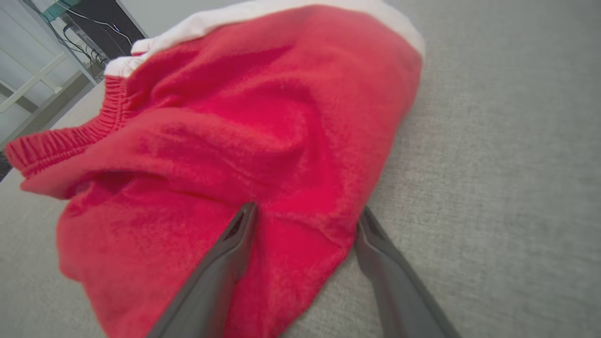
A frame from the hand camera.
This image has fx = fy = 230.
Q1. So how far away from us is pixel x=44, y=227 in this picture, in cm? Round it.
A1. 20 cm

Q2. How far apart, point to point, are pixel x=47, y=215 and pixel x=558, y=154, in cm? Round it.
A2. 36 cm

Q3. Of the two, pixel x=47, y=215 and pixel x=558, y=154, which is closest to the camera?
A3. pixel x=558, y=154

